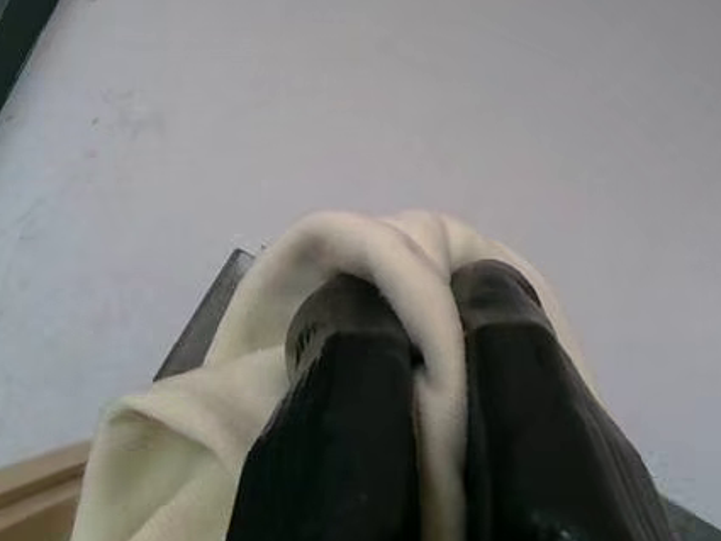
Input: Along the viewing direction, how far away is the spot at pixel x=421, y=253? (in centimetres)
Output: 8.3 centimetres, roughly.
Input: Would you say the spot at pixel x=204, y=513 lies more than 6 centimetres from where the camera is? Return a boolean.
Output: true
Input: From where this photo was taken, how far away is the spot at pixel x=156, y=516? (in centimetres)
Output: 9.8 centimetres, roughly.
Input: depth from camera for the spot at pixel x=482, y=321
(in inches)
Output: It's 2.9 inches away.
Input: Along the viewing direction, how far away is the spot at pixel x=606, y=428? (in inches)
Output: 2.5 inches from the camera.
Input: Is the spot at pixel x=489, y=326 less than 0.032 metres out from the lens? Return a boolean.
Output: false
